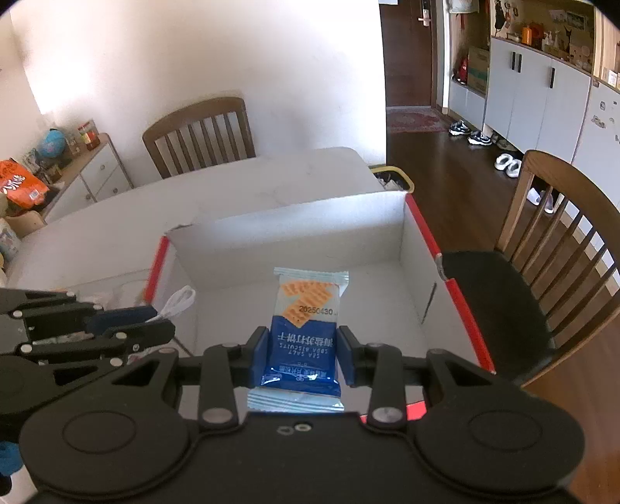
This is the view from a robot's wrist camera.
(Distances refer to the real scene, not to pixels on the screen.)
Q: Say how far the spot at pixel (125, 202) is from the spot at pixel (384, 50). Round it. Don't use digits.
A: two hundred seventy-one centimetres
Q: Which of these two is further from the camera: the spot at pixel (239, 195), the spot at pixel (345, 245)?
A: the spot at pixel (239, 195)
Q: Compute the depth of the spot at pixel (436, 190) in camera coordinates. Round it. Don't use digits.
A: one hundred sixty-six centimetres
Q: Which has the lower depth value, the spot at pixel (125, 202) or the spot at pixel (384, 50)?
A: the spot at pixel (125, 202)
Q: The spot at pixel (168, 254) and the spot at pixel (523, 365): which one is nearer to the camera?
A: the spot at pixel (168, 254)
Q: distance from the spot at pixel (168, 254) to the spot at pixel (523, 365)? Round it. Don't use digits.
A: seventy-five centimetres
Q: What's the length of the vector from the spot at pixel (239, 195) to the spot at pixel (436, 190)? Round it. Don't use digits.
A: one hundred fifty-four centimetres
